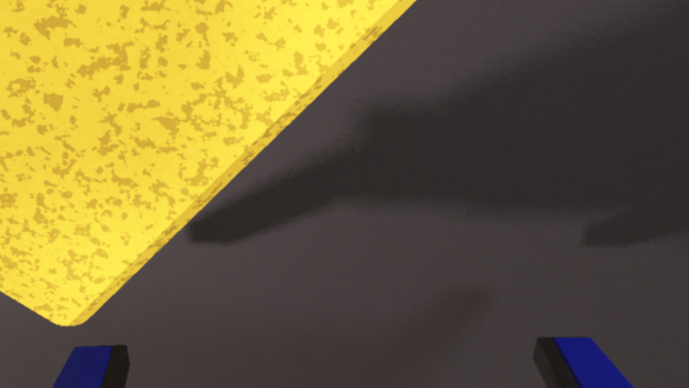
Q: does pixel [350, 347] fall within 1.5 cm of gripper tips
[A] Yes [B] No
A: [B]
